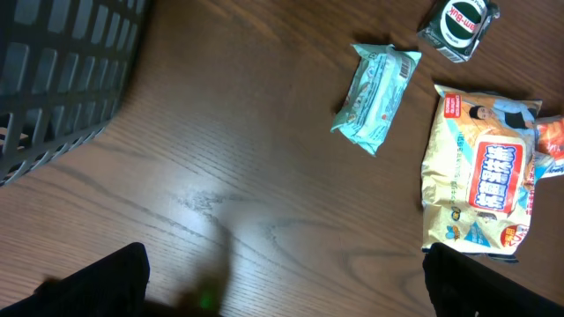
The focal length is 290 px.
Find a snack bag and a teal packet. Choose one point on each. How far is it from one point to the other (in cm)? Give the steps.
Snack bag: pixel (478, 164), depth: about 32.8 cm
Teal packet: pixel (386, 67), depth: about 30.4 cm
Gap across the image: about 15.6 cm
Depth gap = 32.8 - 30.4 = 2.4 cm
Distance = sqrt(gap across the image^2 + depth gap^2) = sqrt(15.6^2 + 2.4^2) = 15.8 cm
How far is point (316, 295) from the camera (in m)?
0.399
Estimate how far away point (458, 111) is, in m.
0.326
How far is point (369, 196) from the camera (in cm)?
37.3
